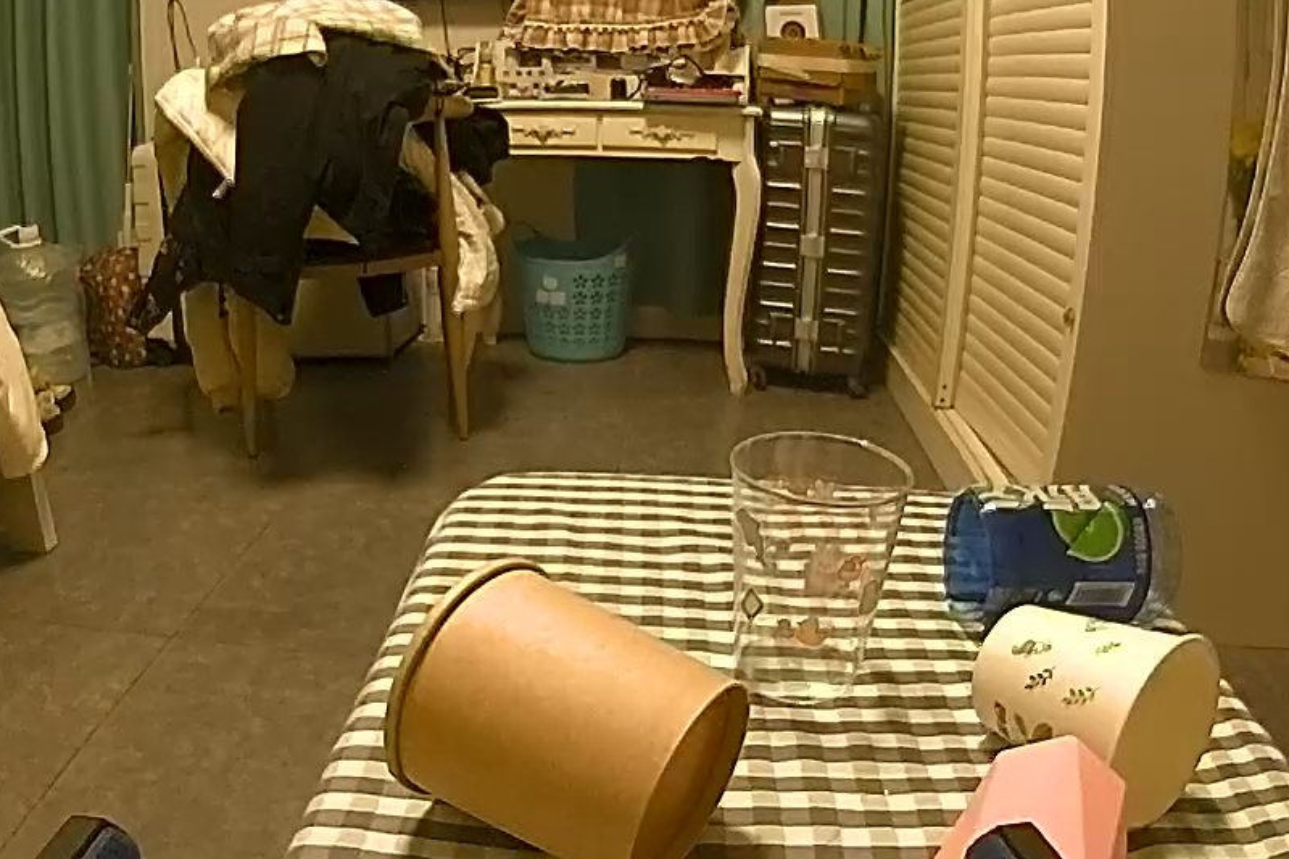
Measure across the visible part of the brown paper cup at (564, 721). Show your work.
True size ≈ 7.0 cm
Endpoints: (510, 831), (616, 618)
Size in pixels = √((616 - 510)² + (831 - 618)²) = 238 px
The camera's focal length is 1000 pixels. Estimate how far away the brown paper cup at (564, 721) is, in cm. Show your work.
Depth = focal length × true size / size in pixels = 1000 × 7.0 / 238 = 29.4 cm
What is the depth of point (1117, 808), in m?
0.25
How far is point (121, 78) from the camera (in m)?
2.69
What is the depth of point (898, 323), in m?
2.35
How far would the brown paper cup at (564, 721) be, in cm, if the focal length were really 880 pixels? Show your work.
Depth = focal length × true size / size in pixels = 880 × 7.0 / 238 = 25.9 cm
